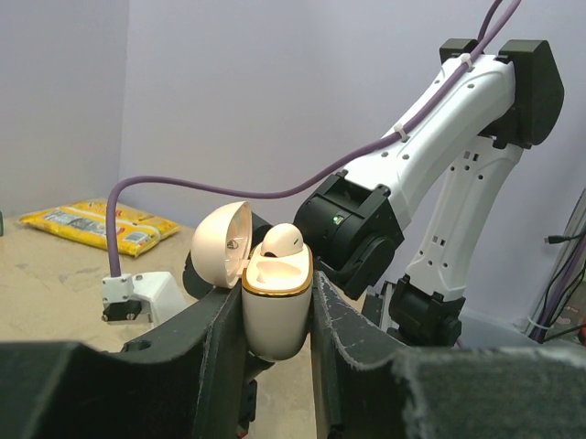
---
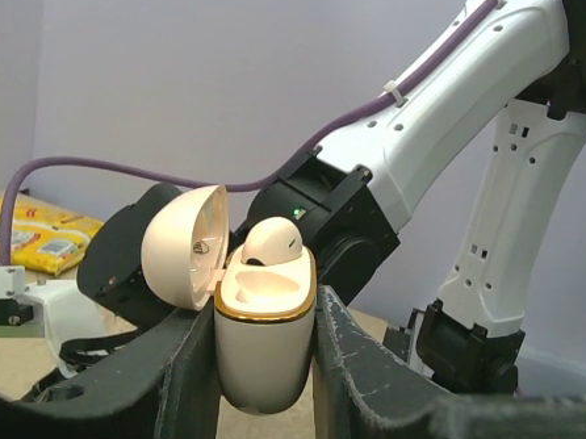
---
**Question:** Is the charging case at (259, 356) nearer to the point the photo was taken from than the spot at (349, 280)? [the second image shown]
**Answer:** yes

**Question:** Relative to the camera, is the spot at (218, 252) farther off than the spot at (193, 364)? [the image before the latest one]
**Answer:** yes

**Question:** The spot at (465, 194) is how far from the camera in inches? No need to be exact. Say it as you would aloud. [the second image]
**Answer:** twenty-nine inches

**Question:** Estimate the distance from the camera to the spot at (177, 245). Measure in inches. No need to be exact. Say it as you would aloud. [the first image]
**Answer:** twenty-nine inches

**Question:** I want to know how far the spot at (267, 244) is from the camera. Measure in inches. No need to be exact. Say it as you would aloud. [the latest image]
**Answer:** five inches

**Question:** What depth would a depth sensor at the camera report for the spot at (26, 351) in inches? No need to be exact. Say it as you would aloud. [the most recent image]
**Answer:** twenty inches

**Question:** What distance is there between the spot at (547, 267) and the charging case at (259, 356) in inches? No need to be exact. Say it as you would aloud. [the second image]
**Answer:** twenty-eight inches

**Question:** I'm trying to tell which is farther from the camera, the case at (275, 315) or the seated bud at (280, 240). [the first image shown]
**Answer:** the seated bud

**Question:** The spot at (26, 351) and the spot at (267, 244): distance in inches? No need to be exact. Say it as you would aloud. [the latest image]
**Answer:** nineteen inches

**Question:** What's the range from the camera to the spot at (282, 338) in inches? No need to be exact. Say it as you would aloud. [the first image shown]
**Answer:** four inches

